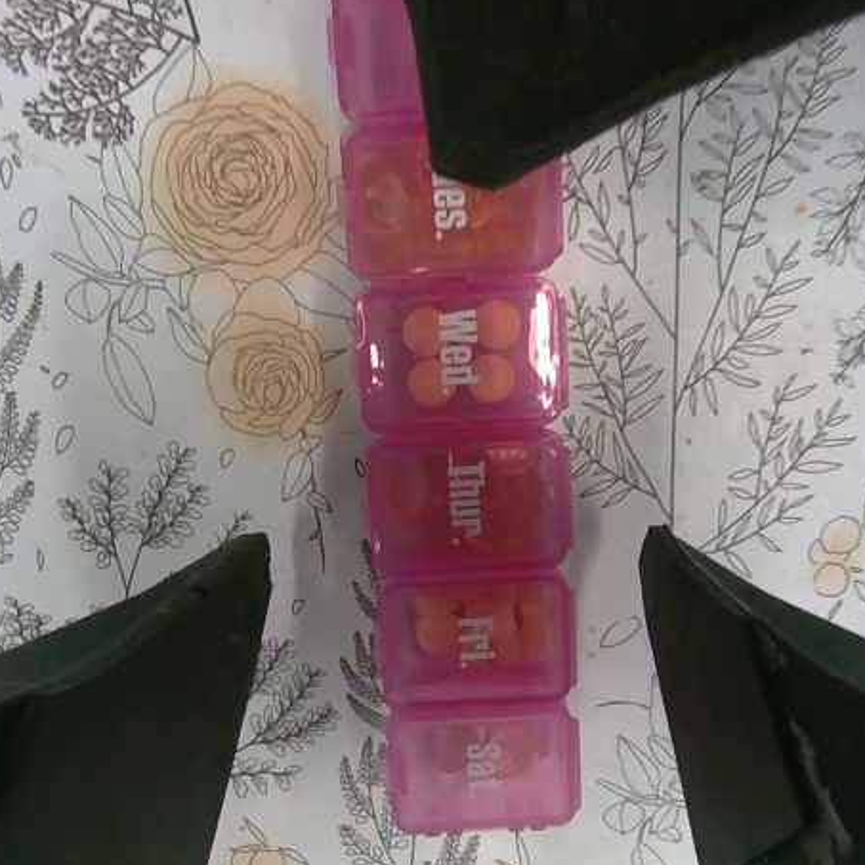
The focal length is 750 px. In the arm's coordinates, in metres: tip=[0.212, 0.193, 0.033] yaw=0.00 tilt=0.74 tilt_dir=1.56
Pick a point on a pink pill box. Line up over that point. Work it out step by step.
Pink pill box: pixel (451, 352)
Where the gripper would land: (455, 551)
Gap right in the image: about -0.001 m
Gap up in the image: about 0.039 m
Image right, in the arm's axes = (cos(yaw), sin(yaw)) = (cos(0.00), sin(0.00)) = (1.000, 0.000)
Image up, in the arm's axes = (-sin(yaw), cos(yaw)) = (0.000, 1.000)
Move = gap right * image right + gap up * image up = -0.001 * (1.000, 0.000) + 0.039 * (0.000, 1.000) = (-0.001, 0.039) m
Goal = tip + move = (0.212, 0.193) + (-0.001, 0.039) = (0.211, 0.232) m
Distance to move = sqrt((-0.001)^2 + 0.039^2) = 0.039 m
Lined up to begin with (within 0.02 m)? 0.039 >= 0.02, so no
